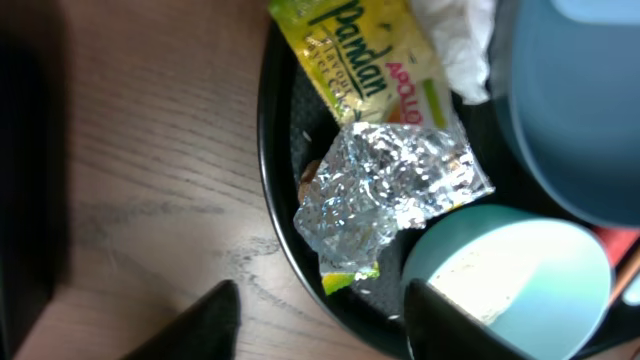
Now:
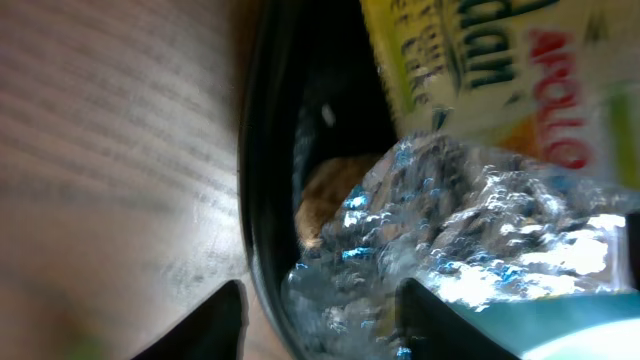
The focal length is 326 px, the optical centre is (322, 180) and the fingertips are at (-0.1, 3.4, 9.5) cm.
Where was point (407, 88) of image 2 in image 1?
[336, 104]
